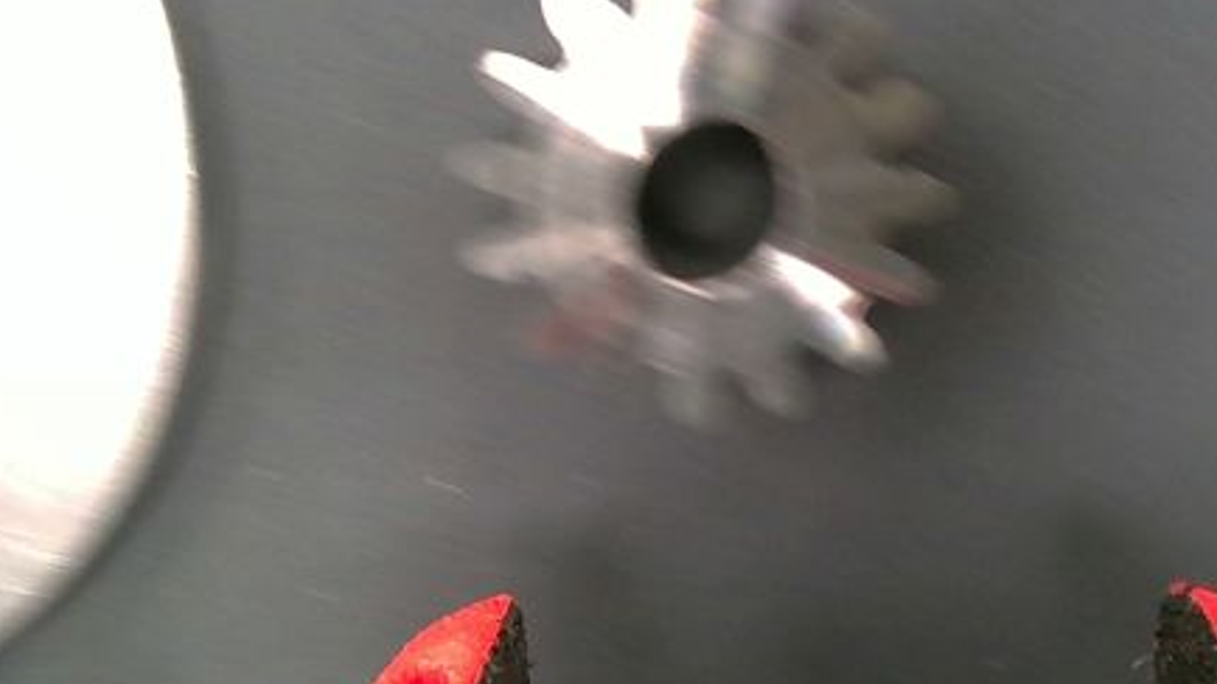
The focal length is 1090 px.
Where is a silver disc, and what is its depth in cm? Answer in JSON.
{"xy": [18, 119], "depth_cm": 10.5}
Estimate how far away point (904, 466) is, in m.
0.130
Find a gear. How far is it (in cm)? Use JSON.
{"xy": [708, 189], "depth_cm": 10.8}
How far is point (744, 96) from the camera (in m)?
0.107
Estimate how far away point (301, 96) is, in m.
0.113
